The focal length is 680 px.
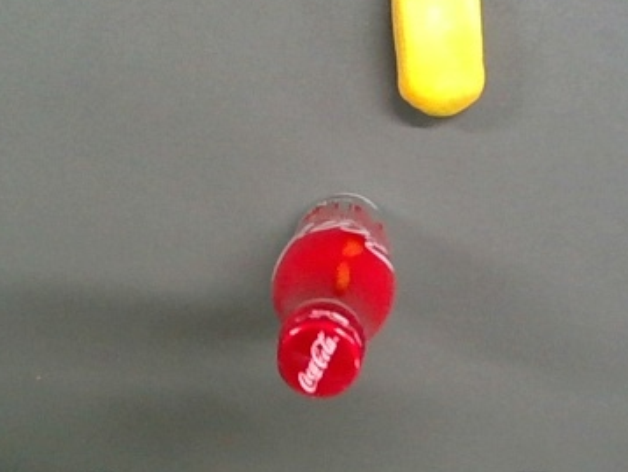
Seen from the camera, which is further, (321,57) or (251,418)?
(251,418)

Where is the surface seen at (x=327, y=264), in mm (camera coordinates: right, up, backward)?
(5, -11, -253)

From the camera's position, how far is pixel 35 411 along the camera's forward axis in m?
0.42

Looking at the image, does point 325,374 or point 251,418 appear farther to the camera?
point 251,418

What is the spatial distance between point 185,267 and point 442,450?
0.19 metres

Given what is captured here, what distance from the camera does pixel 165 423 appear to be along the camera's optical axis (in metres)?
0.42

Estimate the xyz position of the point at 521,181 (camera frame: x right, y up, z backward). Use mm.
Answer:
(117, 31, -376)

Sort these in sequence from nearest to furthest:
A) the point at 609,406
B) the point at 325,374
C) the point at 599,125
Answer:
1. the point at 325,374
2. the point at 599,125
3. the point at 609,406

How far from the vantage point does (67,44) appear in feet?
1.24

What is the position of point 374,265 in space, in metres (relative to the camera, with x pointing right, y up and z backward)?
(0.024, -0.012, -0.265)

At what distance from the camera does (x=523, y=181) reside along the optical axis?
0.38 metres

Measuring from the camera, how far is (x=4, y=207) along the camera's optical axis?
1.303 ft

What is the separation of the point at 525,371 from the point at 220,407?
0.19m

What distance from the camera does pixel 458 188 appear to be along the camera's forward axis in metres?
0.38

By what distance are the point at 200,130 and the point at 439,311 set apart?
17.1 cm

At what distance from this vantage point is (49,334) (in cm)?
41.1

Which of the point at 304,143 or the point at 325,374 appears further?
the point at 304,143

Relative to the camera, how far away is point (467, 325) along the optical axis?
0.39 meters

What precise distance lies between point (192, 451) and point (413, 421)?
0.14 m

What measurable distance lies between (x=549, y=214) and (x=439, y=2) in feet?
0.45

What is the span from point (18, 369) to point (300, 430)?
175 mm

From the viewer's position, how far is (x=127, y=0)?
370 millimetres

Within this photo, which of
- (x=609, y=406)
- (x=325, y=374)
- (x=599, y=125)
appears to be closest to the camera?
(x=325, y=374)
